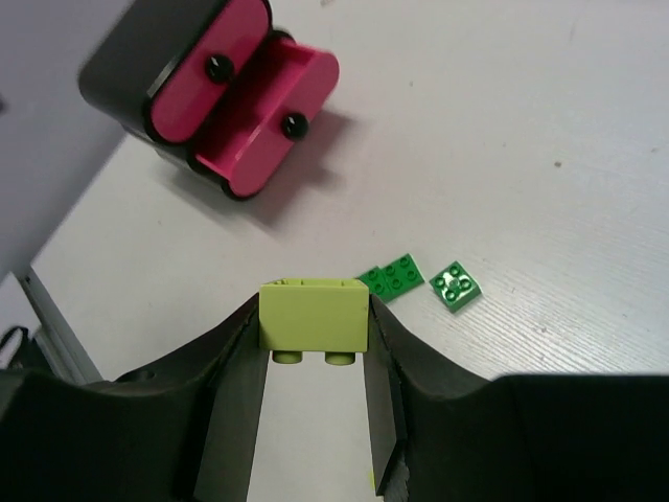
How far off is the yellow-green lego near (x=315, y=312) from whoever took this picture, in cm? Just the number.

12.3

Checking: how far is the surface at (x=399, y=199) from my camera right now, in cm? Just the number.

44.2

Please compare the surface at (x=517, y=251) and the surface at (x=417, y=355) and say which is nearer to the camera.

surface at (x=417, y=355)

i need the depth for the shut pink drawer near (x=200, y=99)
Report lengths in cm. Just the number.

42.7

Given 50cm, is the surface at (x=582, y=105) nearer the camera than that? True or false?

true

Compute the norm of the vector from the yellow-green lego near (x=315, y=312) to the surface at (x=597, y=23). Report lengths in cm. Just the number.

47.8

